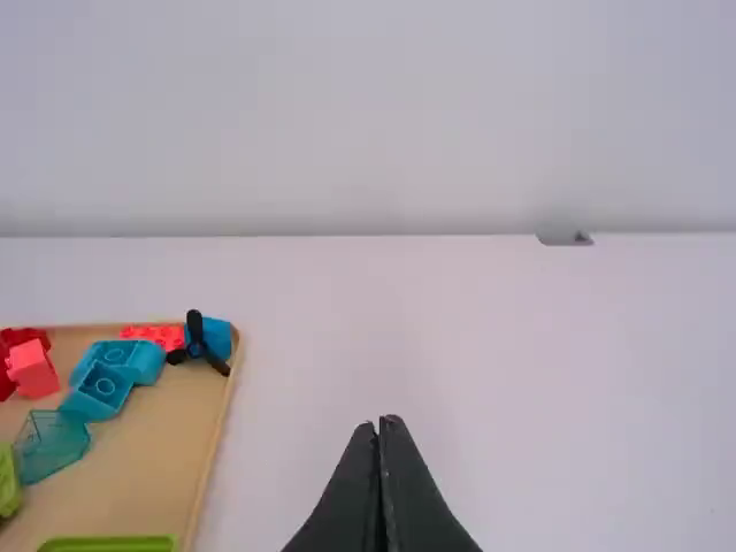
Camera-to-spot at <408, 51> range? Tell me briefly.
Depth: 0.485 m.
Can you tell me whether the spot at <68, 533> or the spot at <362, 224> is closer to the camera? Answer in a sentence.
The spot at <68, 533> is the nearer one.
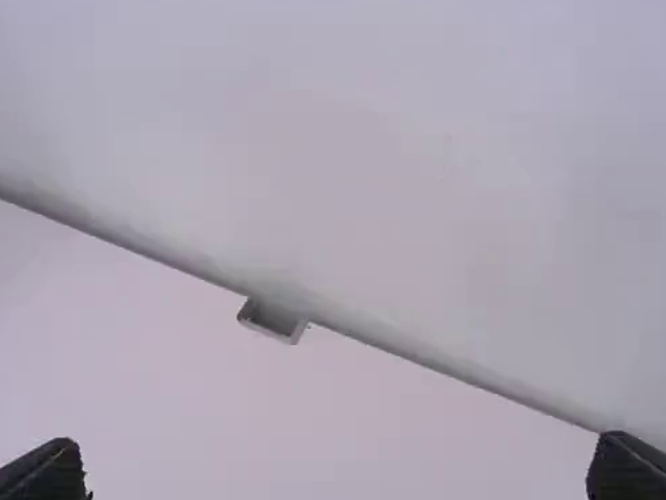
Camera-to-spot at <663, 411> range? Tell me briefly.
Depth: 0.438 m.
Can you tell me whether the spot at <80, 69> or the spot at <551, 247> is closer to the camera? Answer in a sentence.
The spot at <551, 247> is the nearer one.
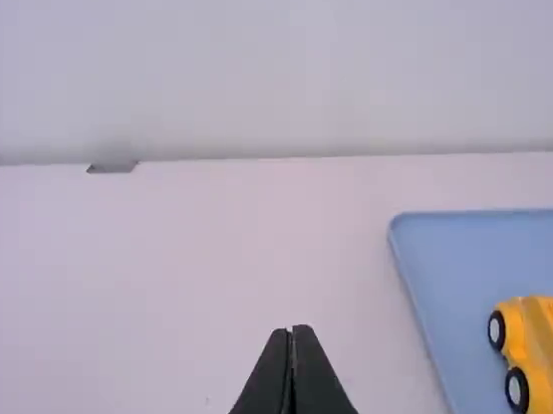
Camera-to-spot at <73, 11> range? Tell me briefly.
Depth: 0.493 m.
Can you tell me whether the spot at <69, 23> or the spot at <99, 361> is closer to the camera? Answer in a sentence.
The spot at <99, 361> is the nearer one.
